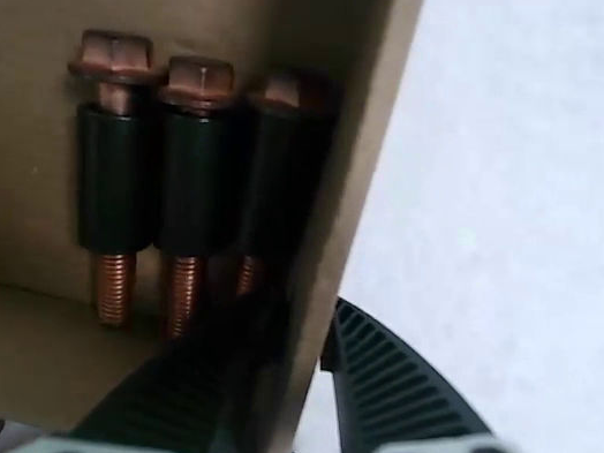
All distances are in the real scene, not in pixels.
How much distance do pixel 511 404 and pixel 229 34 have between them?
0.428 ft

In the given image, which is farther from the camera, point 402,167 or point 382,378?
point 402,167

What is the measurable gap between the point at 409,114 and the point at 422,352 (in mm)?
69

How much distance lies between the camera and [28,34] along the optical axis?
0.424 feet

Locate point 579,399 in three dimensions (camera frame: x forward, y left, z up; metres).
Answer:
(0.151, -0.082, -0.051)

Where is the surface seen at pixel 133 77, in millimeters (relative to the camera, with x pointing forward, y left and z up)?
(114, 36, 32)

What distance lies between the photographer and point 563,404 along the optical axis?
152mm

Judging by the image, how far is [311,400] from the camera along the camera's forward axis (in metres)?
0.161

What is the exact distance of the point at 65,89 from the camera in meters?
0.132

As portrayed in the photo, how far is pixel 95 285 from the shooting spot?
14.5 cm

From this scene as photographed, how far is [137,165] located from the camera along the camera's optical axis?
12.2 centimetres

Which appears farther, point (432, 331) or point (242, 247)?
point (432, 331)

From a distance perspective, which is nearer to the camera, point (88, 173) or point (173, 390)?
point (173, 390)

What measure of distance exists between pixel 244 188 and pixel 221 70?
27 millimetres

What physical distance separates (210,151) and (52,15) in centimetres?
5.2

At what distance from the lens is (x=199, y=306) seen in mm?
138

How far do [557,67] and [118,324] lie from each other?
0.128m

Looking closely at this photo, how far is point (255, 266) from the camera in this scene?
127 millimetres

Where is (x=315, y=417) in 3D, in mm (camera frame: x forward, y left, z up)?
(163, -4, -60)

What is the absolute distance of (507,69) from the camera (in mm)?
125

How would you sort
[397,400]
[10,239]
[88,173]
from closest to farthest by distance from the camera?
[397,400]
[88,173]
[10,239]

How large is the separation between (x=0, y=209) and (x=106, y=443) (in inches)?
3.46

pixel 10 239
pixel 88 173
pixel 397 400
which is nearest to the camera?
pixel 397 400
